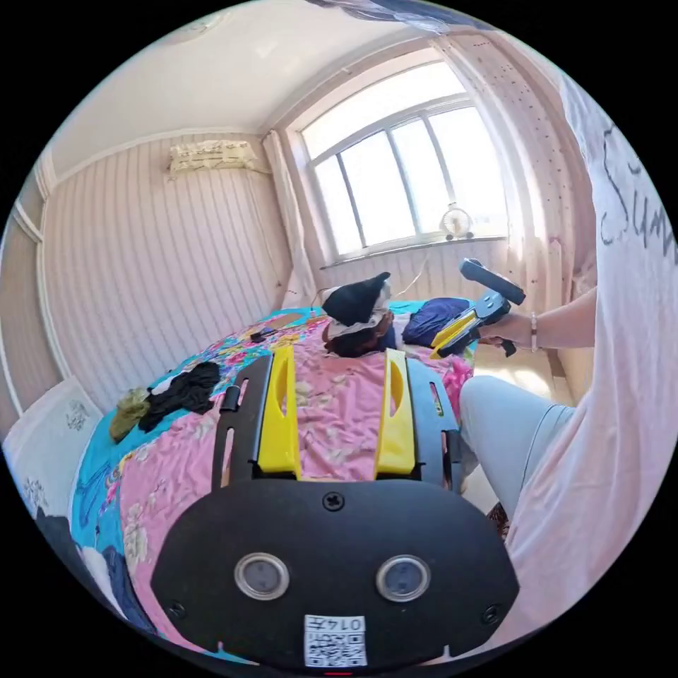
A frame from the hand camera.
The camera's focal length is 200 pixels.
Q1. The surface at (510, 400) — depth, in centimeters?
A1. 32.4cm

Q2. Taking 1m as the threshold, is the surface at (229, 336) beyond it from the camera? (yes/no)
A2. yes

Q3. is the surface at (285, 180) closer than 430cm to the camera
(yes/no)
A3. yes

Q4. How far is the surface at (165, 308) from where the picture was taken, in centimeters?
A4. 143.1cm

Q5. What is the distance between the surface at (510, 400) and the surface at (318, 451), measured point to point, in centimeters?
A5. 45.7cm

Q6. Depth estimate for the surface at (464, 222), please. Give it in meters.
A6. 1.222m

